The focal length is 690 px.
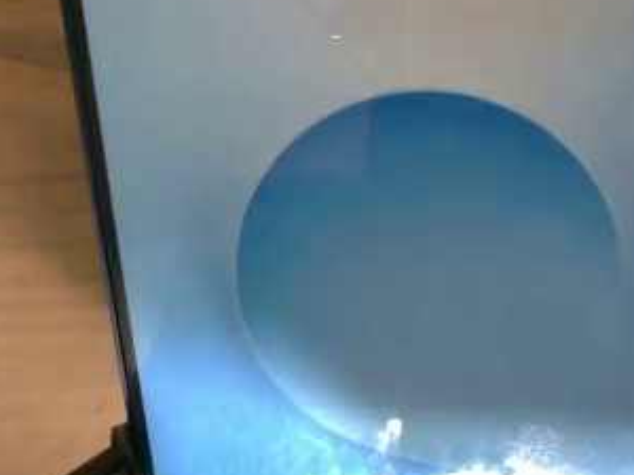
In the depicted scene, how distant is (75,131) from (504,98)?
64mm

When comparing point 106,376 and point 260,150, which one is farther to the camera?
point 106,376

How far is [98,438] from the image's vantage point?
12.3 cm

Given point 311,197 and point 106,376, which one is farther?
point 106,376

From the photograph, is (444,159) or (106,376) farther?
(106,376)

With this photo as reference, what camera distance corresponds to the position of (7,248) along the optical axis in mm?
113

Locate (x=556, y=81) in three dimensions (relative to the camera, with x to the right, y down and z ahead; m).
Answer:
(0.025, -0.016, 0.068)

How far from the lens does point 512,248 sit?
74 mm

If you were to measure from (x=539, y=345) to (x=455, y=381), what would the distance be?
0.43 inches

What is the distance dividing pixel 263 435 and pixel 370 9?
5.1 cm

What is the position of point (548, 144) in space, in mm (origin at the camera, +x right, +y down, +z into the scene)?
(24, -10, 70)

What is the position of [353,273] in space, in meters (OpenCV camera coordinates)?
(0.004, 0.004, 0.078)

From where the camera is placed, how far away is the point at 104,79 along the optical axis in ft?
0.250

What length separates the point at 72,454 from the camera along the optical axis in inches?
4.95

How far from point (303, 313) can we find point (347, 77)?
2.7cm

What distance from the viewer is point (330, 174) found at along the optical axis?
0.247 ft

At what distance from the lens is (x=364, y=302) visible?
0.079 meters

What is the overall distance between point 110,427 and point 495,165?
8.3cm

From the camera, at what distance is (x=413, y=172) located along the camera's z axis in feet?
0.241

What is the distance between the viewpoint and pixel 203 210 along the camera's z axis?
79mm
